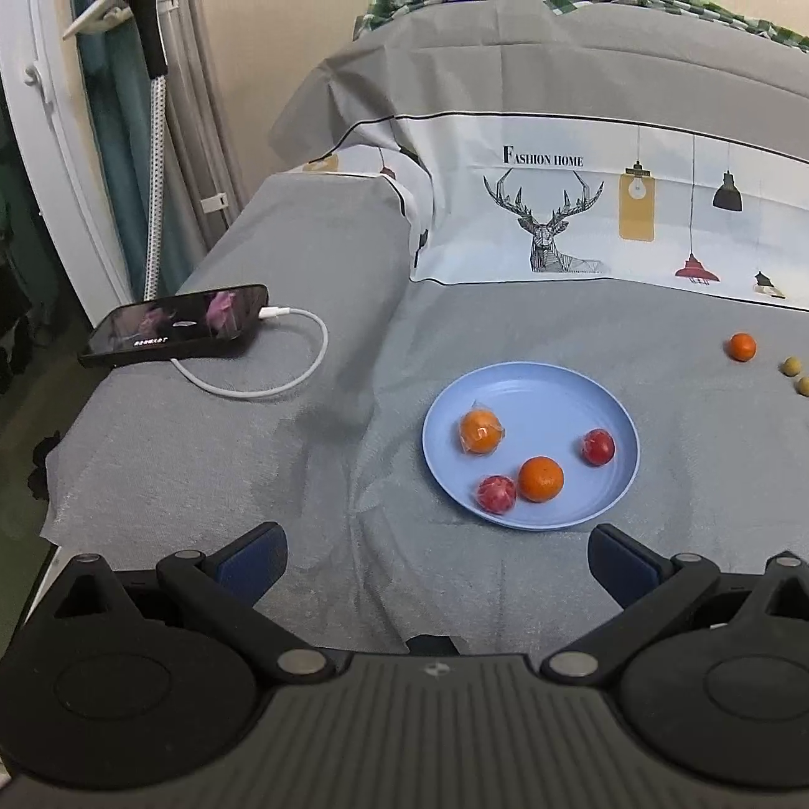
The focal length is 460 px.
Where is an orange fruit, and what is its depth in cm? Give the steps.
Position in the image: (541, 478)
Edge pixels: (540, 456), (540, 502)
Size in the image = 502 - 456 = 46 px
Actual size ≈ 3.9 cm
Depth = focal length * actual size / size in the image = 460 * 3.9 / 46 = 39.0 cm
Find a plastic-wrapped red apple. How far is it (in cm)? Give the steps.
Position in the image: (496, 493)
Edge pixels: (475, 495), (516, 495)
Size in the image = 516 - 475 = 41 px
Actual size ≈ 3.3 cm
Depth = focal length * actual size / size in the image = 460 * 3.3 / 41 = 37.0 cm
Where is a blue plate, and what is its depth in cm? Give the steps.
Position in the image: (545, 408)
Edge pixels: (423, 431), (639, 462)
Size in the image = sqrt((639 - 423)^2 + (462 - 431)^2) = 218 px
Actual size ≈ 19.9 cm
Depth = focal length * actual size / size in the image = 460 * 19.9 / 218 = 42.0 cm
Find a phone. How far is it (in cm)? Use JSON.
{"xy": [216, 321], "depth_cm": 30.1}
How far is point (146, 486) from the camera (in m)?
0.228
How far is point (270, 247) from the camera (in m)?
0.396
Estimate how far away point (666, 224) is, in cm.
64.9
